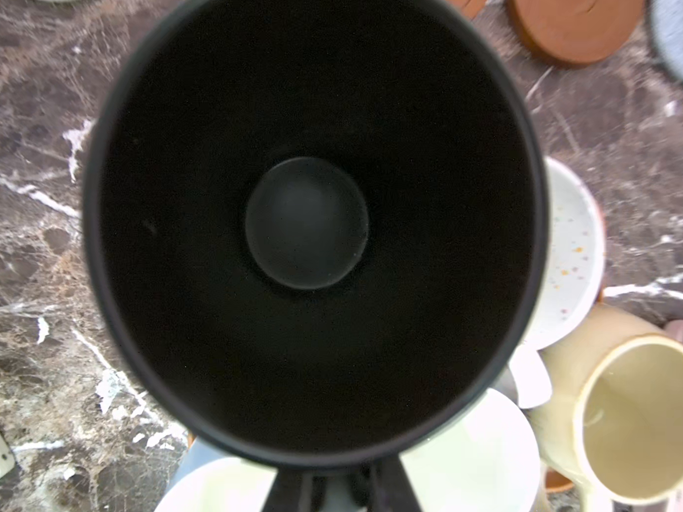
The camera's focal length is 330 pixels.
the spot at pixel (147, 8) or the spot at pixel (508, 445) nearer to camera
Answer: The spot at pixel (508, 445), by the look of it.
Which of the spot at pixel (535, 68) and the spot at pixel (481, 417) is at the front, depth-wise?
Answer: The spot at pixel (481, 417).
So how far away from us is the spot at pixel (89, 490) in this picture?
Answer: 23.2 centimetres, roughly.
What's the distance from my viewpoint to the spot at pixel (550, 427)?
Answer: I'd estimate 18.3 centimetres.
Determine whether the spot at pixel (103, 171) is positioned at a distance of less than 7.9 centimetres from the camera.
Answer: yes
